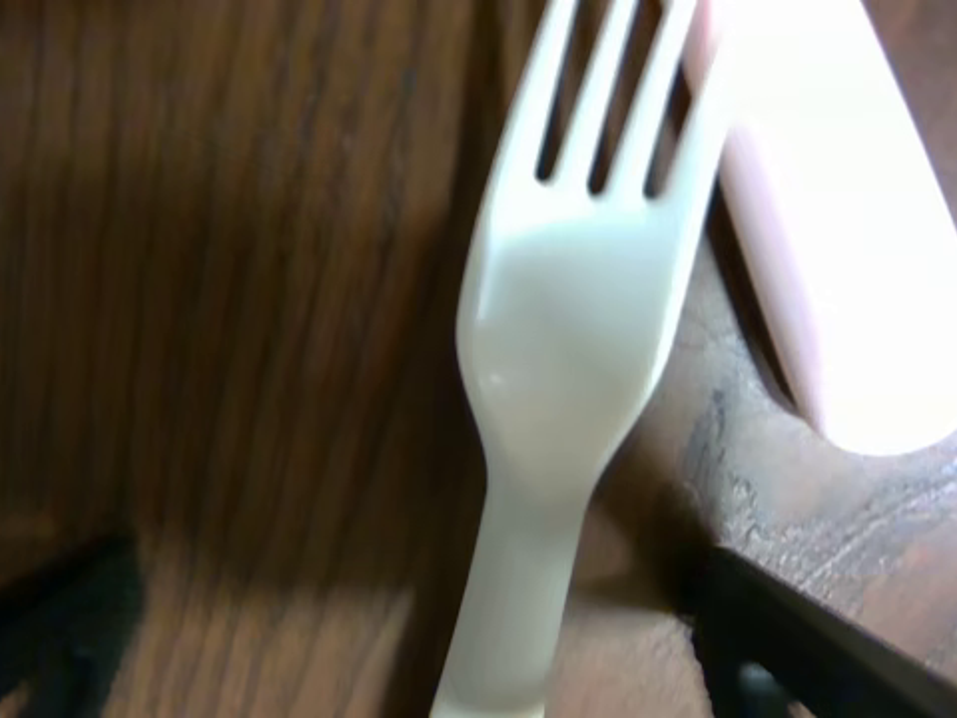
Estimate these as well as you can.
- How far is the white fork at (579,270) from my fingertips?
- 5.3 cm.
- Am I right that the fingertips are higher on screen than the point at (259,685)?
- Yes.
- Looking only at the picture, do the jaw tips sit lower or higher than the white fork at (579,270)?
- Lower.
